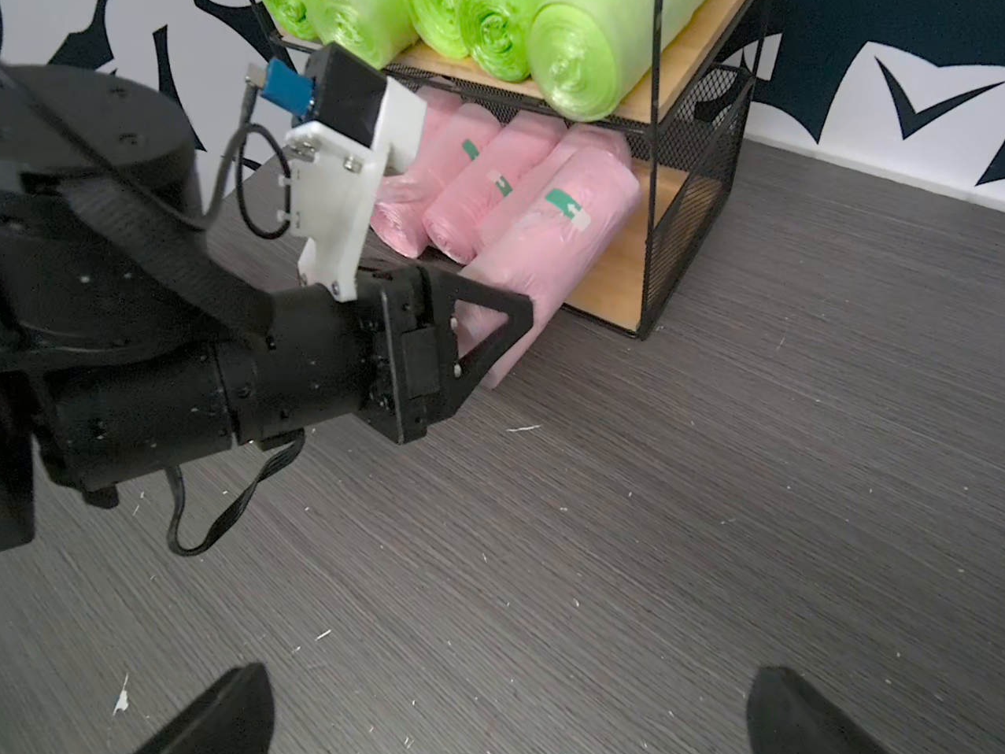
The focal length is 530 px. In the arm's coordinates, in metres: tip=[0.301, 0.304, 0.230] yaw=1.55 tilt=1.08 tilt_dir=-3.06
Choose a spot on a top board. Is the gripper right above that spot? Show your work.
Top board: at (714, 13)
Where the gripper would land: (599, 751)
Gap right in the image ≈ 0.095 m
Gap up in the image ≈ 0.299 m
Image right, in the arm's axes = (cos(yaw), sin(yaw)) = (cos(1.55), sin(1.55)) = (0.021, 1.000)
Image up, in the arm's axes = (-sin(yaw), cos(yaw)) = (-1.000, 0.021)
Move = gap right × image right + gap up × image up = 0.095 × (0.021, 1.000) + 0.299 × (-1.000, 0.021) = (-0.297, 0.101) m
New position = tip + move = (0.301, 0.304) + (-0.297, 0.101) = (0.004, 0.405) m
Length of the move = √((-0.297)² + 0.101²) = 0.314 m
Lined up (within 0.02 m)? 0.314 ≥ 0.02, so no
